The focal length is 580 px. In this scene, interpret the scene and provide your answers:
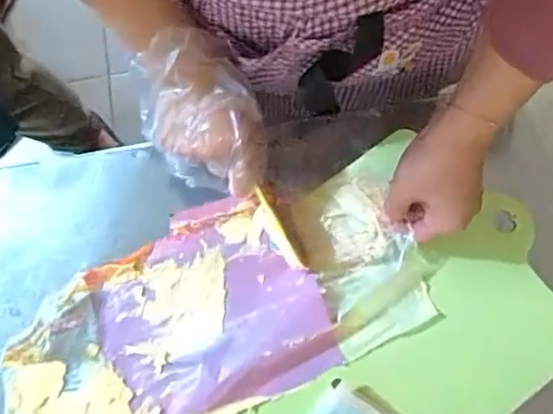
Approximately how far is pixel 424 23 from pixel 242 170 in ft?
0.587

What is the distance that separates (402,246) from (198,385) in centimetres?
19.8

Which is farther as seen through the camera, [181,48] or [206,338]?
[206,338]

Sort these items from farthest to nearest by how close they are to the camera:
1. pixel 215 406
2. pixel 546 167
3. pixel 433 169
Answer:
1. pixel 546 167
2. pixel 215 406
3. pixel 433 169

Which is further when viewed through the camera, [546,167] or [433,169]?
[546,167]

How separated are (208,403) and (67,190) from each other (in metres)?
0.221

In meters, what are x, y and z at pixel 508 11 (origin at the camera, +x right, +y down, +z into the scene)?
(0.138, -0.117, 0.335)

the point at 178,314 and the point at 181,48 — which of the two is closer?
the point at 181,48

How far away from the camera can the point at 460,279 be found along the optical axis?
50.1 cm

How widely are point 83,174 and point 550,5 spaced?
0.395 metres

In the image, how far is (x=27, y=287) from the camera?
1.665 feet

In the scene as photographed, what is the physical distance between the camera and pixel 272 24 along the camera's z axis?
0.407 meters

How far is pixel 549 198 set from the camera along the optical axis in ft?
2.090

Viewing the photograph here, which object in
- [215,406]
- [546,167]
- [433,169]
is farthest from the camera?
[546,167]

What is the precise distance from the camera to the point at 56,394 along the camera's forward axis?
0.484 m

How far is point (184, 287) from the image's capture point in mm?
499

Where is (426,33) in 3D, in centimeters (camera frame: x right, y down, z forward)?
(11.8, -13.7, 44.5)

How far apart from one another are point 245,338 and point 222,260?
2.63 inches

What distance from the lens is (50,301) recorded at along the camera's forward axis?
478 millimetres

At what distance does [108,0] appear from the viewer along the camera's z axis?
15.41 inches

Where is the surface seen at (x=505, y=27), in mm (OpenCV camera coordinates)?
(138, -109, 341)

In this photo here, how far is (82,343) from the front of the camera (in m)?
0.490

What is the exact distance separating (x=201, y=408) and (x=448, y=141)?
0.923 feet
